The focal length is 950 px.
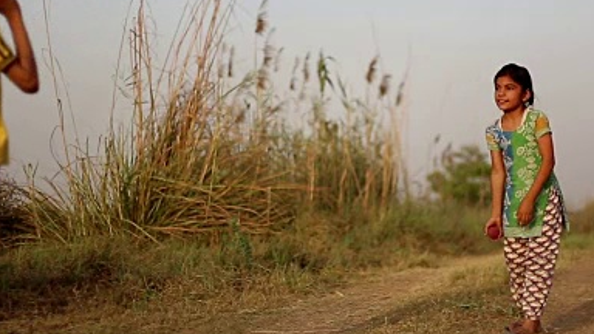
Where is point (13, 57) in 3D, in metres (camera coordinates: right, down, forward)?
(-0.90, -0.35, 3.08)

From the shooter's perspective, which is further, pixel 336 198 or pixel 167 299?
pixel 336 198

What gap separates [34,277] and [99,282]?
0.39 meters

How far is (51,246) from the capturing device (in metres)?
6.67

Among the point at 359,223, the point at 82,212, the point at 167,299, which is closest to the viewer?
the point at 167,299

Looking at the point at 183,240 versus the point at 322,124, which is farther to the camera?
the point at 322,124

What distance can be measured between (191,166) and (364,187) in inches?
108

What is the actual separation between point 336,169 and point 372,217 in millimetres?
681

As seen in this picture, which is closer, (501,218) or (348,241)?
(501,218)

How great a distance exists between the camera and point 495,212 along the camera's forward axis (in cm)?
485

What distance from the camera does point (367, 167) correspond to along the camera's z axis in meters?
9.94

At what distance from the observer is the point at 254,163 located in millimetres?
8289

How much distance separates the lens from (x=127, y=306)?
568 cm

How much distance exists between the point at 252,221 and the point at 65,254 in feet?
6.12

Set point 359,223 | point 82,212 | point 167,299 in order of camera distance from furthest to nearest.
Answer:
point 359,223 → point 82,212 → point 167,299

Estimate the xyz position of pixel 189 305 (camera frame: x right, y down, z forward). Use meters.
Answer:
(-0.64, 0.83, 5.72)

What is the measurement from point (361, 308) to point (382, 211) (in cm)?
350

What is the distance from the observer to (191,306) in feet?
18.7

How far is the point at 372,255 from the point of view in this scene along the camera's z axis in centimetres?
812

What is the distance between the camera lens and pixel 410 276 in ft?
24.6

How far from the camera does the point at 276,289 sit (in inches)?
249

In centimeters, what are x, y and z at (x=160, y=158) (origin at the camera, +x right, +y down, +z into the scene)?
(-106, -7, 743)

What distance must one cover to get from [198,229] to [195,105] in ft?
3.30
